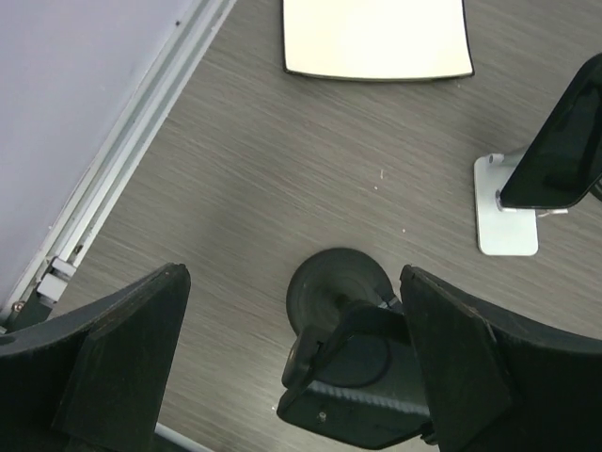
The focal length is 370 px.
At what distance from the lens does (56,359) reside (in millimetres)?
68

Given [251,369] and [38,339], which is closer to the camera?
[38,339]

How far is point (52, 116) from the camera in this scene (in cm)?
35.3

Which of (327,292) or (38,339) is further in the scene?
(327,292)

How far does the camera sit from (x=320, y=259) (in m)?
0.386

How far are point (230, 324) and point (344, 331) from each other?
250 millimetres

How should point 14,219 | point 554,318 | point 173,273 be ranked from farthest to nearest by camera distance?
point 554,318 → point 14,219 → point 173,273

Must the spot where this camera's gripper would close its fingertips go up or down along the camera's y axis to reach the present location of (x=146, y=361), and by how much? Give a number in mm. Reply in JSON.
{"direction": "down", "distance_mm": 21}

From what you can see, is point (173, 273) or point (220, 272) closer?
point (173, 273)

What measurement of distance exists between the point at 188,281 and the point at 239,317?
240 mm

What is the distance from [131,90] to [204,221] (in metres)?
0.191

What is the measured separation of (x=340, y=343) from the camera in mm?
157

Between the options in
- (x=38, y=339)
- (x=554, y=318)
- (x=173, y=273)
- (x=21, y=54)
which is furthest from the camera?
(x=554, y=318)

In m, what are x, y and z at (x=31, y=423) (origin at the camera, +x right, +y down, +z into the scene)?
(-0.047, 0.034, 0.064)

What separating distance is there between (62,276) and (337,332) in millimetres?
360

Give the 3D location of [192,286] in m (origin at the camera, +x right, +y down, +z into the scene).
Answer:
(-0.114, 0.061, 0.383)

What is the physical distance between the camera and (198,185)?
1.306ft

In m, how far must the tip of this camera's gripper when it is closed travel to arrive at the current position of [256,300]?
0.246

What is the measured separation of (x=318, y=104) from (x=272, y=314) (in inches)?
9.36

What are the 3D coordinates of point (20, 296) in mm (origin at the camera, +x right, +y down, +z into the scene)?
(-312, 75, 405)

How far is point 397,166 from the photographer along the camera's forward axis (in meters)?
0.412

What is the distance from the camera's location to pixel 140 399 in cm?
10.4

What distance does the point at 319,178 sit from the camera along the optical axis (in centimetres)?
40.6

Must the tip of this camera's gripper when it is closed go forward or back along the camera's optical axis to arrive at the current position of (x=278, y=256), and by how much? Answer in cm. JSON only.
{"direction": "forward", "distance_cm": 24.2}

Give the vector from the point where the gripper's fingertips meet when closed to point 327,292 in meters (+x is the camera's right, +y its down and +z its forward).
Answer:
(0.030, 0.047, 0.227)

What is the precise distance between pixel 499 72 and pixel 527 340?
18.00 inches

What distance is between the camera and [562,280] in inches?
15.84
